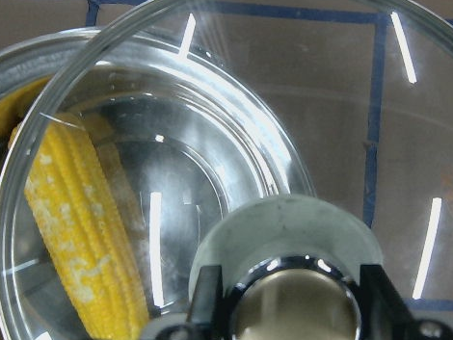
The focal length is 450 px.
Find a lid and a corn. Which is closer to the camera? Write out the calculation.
Lid: pixel (411, 133), depth ≈ 37.2 cm
Corn: pixel (67, 195), depth ≈ 26.9 cm
Comparison: 26.9 < 37.2
Closer to the camera: corn
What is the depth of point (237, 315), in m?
0.132
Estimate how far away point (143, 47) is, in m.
0.214
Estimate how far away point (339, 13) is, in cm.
37.5
